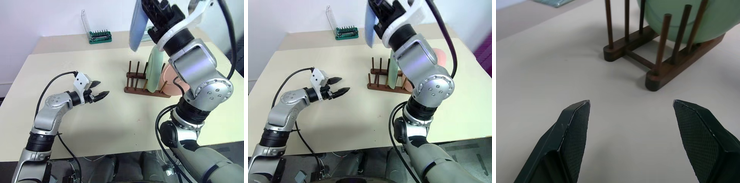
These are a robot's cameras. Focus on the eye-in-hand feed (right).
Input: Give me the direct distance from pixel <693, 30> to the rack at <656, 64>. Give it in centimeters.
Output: ~7.1 cm.
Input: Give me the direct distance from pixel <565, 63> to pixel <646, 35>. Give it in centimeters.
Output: ~15.4 cm.
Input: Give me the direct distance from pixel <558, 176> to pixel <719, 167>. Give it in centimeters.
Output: ~6.7 cm.
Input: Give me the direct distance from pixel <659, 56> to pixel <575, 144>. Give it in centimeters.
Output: ~14.8 cm.
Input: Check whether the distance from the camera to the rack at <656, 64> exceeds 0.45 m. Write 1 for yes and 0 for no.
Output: 0
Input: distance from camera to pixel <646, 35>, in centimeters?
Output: ~27.8 cm.
